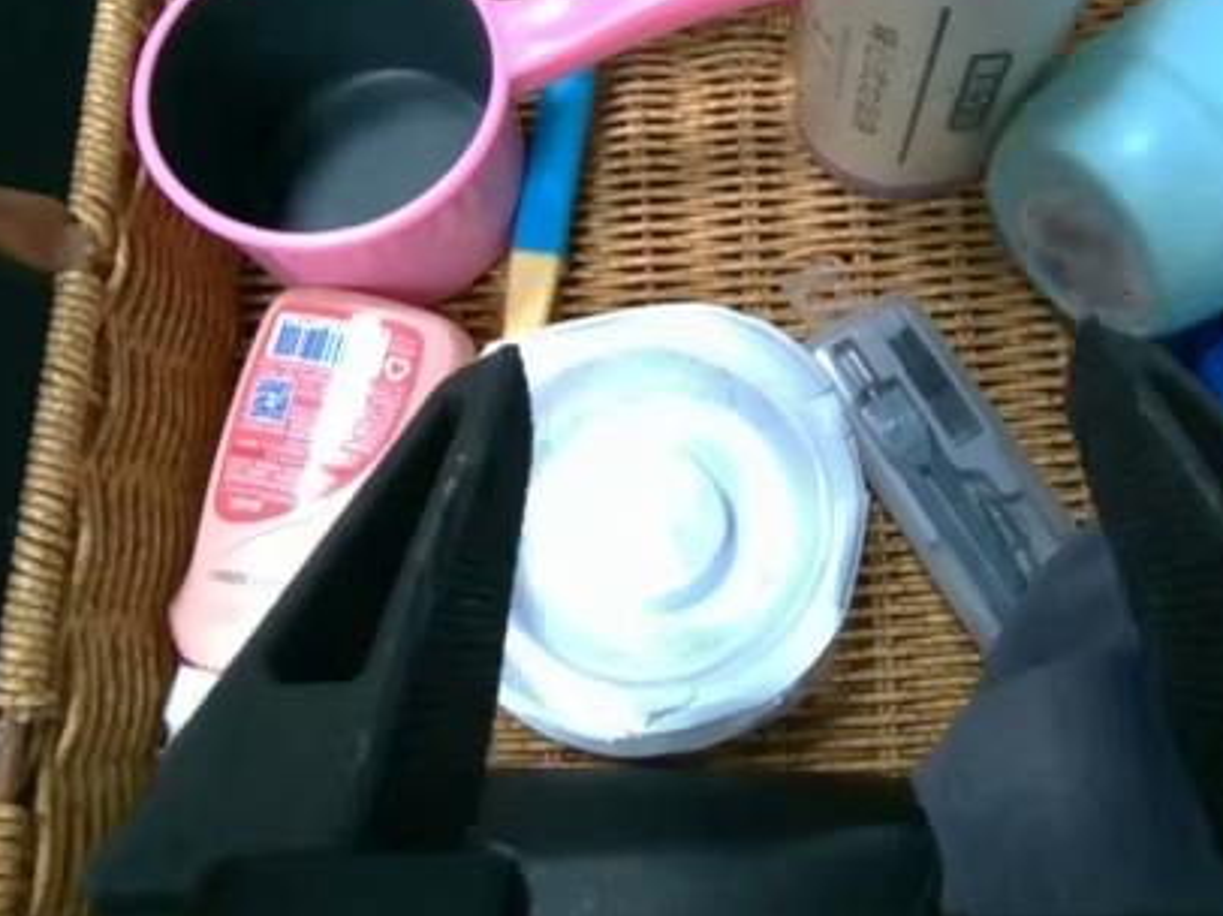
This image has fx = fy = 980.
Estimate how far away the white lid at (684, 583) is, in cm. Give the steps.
Actual span ≈ 10.1 cm
Endpoints: (675, 752), (699, 306)
Apparent span = √((699 - 675)² + (752 - 306)²) = 447 px
Depth = focal length × actual span / apparent span = 980 × 10.1 / 447 = 22.1 cm
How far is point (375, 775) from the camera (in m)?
0.07
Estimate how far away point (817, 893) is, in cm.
19.3
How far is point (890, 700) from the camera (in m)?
0.24
